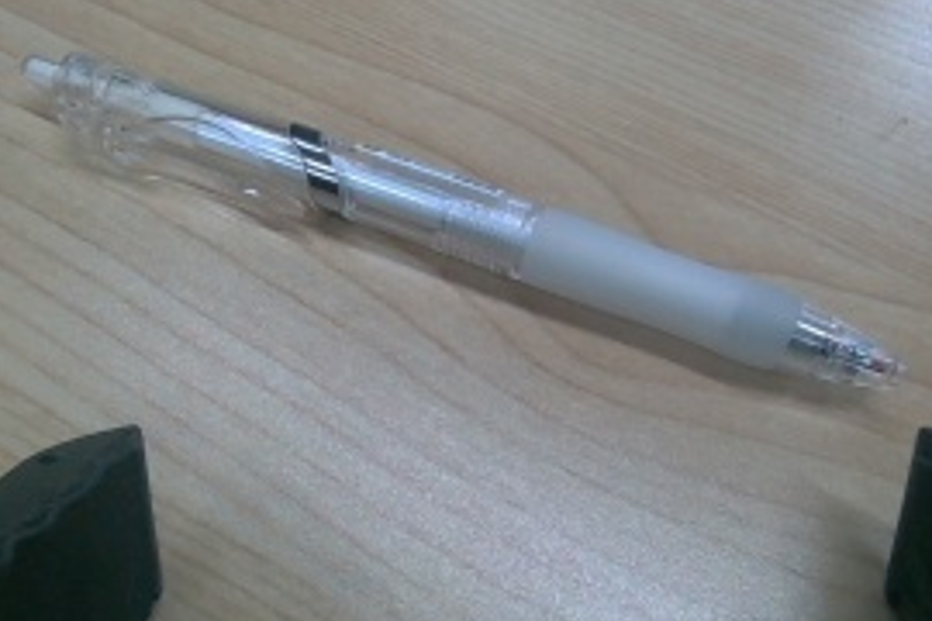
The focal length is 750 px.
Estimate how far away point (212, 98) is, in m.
0.137
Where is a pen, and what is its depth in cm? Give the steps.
Position in the image: (153, 132)
Edge pixels: (53, 97), (901, 369)
Apparent size = √((901 − 53)² + (369 − 97)²) = 891 px
Actual size ≈ 14.1 cm
Depth = focal length × actual size / apparent size = 750 × 14.1 / 891 = 11.9 cm
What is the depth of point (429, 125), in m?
0.133
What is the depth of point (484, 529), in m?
0.100
